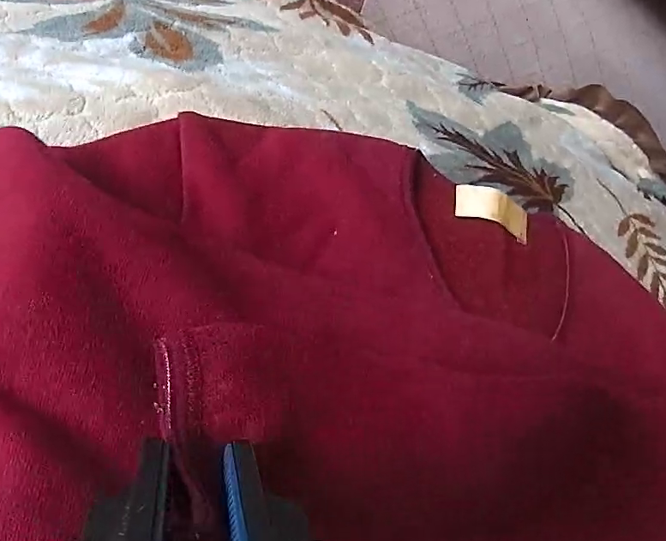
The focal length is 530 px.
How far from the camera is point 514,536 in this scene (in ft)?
0.498

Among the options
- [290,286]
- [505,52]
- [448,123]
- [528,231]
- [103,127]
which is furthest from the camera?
[505,52]

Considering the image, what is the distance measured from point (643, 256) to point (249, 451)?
1.285 feet

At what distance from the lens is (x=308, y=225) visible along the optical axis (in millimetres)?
211

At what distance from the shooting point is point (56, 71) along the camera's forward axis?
0.733ft

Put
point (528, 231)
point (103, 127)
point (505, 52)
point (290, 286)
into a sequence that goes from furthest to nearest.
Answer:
point (505, 52), point (528, 231), point (103, 127), point (290, 286)

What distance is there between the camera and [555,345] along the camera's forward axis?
22.2 centimetres

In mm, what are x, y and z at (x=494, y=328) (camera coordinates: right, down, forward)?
(67, 22, 210)

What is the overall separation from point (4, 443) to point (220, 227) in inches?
4.36

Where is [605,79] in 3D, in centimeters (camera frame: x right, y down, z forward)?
(30.2, -20.5, 48.7)

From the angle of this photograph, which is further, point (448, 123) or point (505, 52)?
point (505, 52)

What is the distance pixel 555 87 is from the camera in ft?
1.621

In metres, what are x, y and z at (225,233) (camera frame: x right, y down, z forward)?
(-0.038, -0.013, 0.187)

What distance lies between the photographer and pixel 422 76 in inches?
15.44

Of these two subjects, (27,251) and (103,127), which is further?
(103,127)

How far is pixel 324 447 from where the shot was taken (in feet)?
0.442

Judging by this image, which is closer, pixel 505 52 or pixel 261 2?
pixel 261 2

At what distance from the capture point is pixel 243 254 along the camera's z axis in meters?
0.181

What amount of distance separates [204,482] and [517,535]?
0.359 feet

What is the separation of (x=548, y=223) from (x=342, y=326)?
181mm

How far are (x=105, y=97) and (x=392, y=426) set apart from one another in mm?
190

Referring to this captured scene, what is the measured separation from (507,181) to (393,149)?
12.0cm

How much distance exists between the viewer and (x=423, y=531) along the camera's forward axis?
0.137 m
